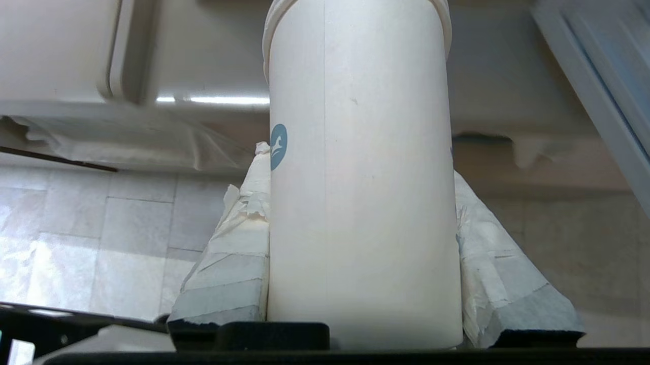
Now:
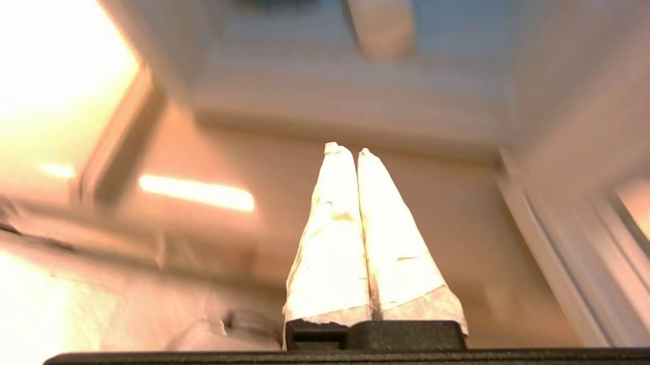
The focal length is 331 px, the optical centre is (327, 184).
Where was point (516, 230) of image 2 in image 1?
[547, 59]
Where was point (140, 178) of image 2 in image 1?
[161, 67]
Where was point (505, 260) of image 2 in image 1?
[534, 91]
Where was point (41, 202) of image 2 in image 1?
[79, 105]
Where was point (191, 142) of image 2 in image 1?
[201, 21]
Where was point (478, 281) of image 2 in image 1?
[506, 116]
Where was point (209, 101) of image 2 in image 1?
out of view
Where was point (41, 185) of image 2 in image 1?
[73, 89]
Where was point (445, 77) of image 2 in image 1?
out of view
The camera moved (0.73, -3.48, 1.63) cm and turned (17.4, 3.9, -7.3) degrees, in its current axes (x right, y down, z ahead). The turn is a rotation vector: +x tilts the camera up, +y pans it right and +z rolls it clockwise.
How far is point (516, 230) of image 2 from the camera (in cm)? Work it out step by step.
In image 1: (547, 59)
Lens distortion: small
Corrected for the turn = (547, 59) rotated by (-17.4, -3.9, 7.3) degrees = (512, 192)
Parallax in y = 192 - 230 = -38 px
Pixels from centre = 192 - 184 = 8 px
Depth = (focal length × move down - pixels from centre × move ahead) / parallax = (331 × (-3.48) - 8 × 1.63) / (-38) = (-1151.88 - 13.04) / (-38) = -1164.92 / (-38) = 30.7 cm
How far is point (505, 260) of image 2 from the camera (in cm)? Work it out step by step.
In image 1: (534, 91)
Lens distortion: small
Corrected for the turn = (534, 91) rotated by (-17.4, -3.9, 7.3) degrees = (502, 219)
Parallax in y = 219 - 260 = -41 px
Pixels from centre = 219 - 184 = 35 px
Depth = (focal length × move down - pixels from centre × move ahead) / parallax = (331 × (-3.48) - 35 × 1.63) / (-41) = (-1151.88 - 57.05) / (-41) = -1208.93 / (-41) = 29.5 cm
